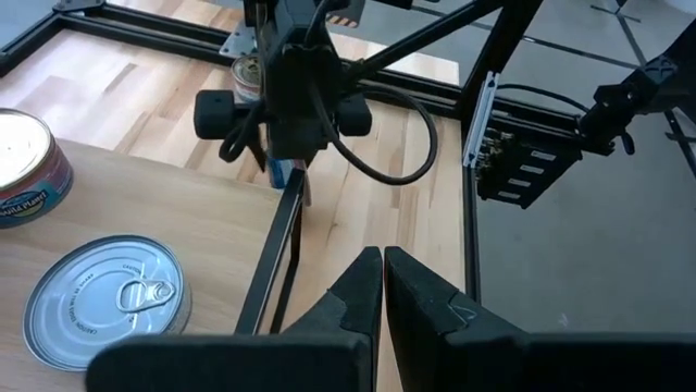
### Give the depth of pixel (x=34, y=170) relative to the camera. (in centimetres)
24.6 cm.

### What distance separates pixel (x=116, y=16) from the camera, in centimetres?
63.8 cm.

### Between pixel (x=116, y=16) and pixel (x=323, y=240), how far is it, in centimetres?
58.2 cm.

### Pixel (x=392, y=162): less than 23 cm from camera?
No.

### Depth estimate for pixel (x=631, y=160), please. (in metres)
1.904 m.

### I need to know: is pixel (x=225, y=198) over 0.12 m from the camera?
Yes.

